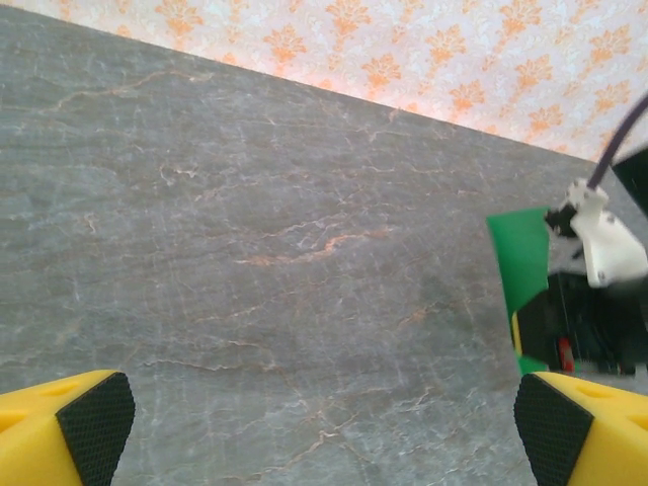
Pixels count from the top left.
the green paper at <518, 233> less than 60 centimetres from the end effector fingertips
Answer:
yes
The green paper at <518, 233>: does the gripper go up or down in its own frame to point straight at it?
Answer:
down
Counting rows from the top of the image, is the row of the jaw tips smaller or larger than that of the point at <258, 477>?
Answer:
smaller
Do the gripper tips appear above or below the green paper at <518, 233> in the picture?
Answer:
below
